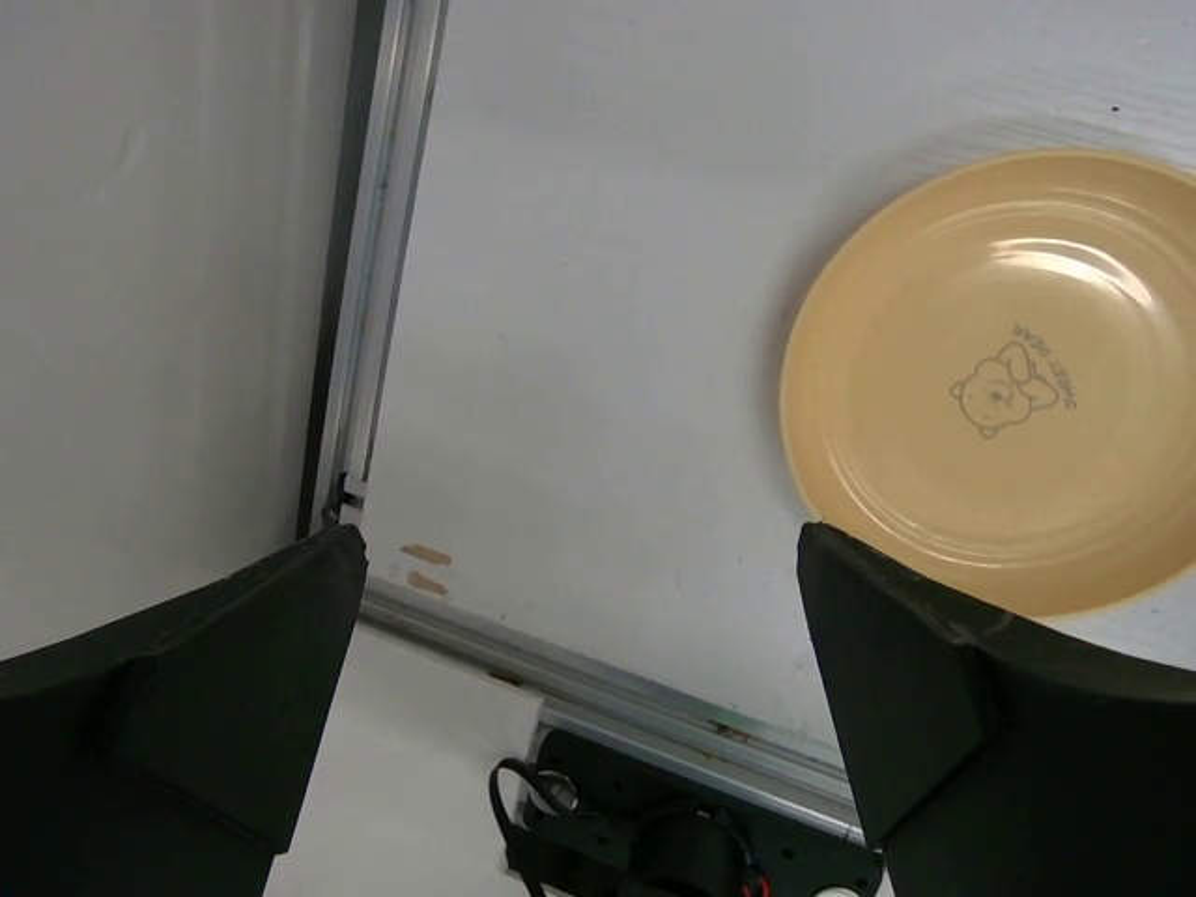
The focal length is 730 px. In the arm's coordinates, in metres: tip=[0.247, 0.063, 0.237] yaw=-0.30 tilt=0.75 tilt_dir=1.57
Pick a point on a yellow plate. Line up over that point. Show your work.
Yellow plate: pixel (991, 374)
Where the gripper would land: (710, 412)
Error right in the image ~ 0.124 m
Error up in the image ~ 0.021 m
Image right, in the arm's axes = (cos(yaw), sin(yaw)) = (cos(-0.30), sin(-0.30)) = (0.955, -0.296)
Image up, in the arm's axes = (-sin(yaw), cos(yaw)) = (0.296, 0.955)
Move = error right * image right + error up * image up = 0.124 * (0.955, -0.296) + 0.021 * (0.296, 0.955) = (0.125, -0.017) m
New position = tip + move = (0.247, 0.063) + (0.125, -0.017) = (0.372, 0.046) m
Distance to move = sqrt(0.125**2 + (-0.017)**2) = 0.126 m
Lined up to begin with (within 0.02 m)? 0.126 >= 0.02, so no
